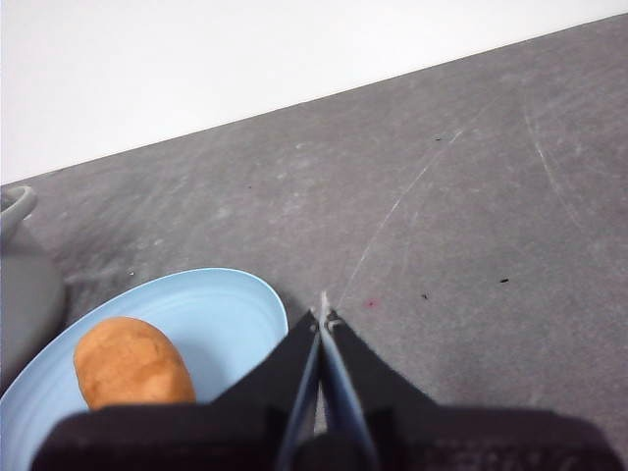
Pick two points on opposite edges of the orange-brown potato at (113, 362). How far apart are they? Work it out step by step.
Real span ≈ 6.1 cm
Edges: (75, 365), (181, 358)
Span in the image = √((181 − 75)² + (365 − 358)²) = 106 px
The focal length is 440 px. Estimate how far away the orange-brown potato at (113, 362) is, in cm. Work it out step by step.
Depth = focal length × real span ÷ span in the image = 440 × 6.1 ÷ 106 = 25.3 cm
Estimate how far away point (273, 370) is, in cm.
9.0
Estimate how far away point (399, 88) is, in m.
0.670
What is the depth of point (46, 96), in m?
0.772
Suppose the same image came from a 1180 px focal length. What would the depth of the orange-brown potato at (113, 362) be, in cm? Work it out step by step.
Depth = focal length × real span ÷ span in the image = 1180 × 6.1 ÷ 106 = 67.9 cm
